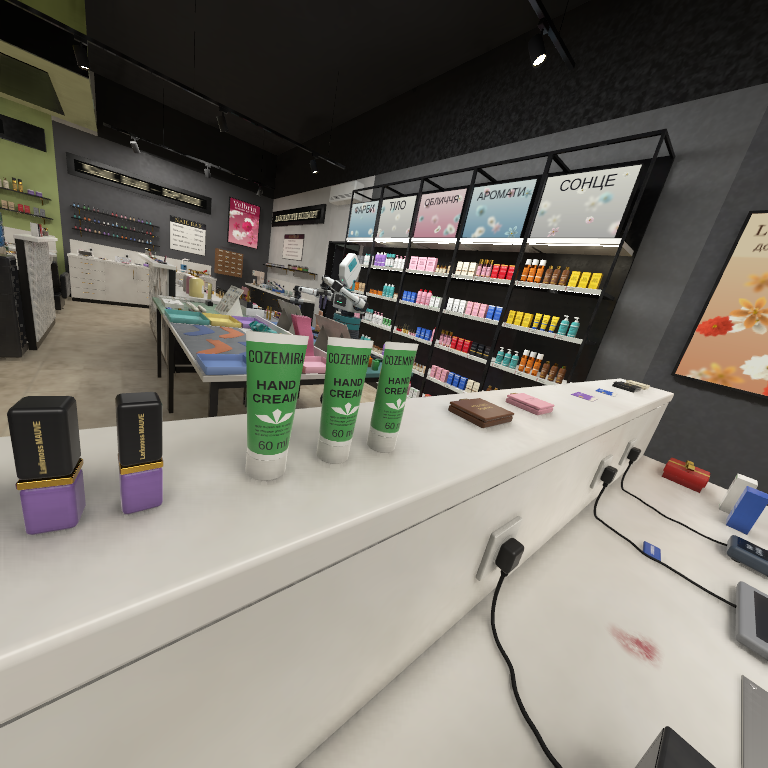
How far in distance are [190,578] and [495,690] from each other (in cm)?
45.8

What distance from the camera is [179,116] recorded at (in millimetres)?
6472

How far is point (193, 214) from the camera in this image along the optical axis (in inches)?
281.98

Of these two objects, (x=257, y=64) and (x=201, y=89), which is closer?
(x=257, y=64)

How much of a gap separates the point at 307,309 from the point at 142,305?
3.682m

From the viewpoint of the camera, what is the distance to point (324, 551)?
218mm

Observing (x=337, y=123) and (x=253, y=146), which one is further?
(x=253, y=146)

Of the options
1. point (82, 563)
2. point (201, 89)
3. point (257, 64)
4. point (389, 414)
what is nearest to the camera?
point (82, 563)

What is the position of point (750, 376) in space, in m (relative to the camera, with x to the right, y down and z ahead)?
(2.434, -0.050, 2.037)

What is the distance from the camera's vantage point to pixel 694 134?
2233 mm

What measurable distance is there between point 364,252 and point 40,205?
6.211 metres

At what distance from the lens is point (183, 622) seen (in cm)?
16.5

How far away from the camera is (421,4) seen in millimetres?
3033

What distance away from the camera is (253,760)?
10.07 inches

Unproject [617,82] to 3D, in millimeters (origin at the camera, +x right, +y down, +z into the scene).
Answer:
(1948, -2515, 2558)

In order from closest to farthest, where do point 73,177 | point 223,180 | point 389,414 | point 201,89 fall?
point 389,414, point 201,89, point 73,177, point 223,180

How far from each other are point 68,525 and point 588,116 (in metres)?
4.060

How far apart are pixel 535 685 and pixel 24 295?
501.7 cm

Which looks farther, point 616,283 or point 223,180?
point 223,180

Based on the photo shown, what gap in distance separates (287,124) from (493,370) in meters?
6.416

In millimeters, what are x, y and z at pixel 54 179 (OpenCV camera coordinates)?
(-6153, -3819, 5727)

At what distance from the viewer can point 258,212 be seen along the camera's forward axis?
7918 mm

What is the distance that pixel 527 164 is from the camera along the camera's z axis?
3134mm
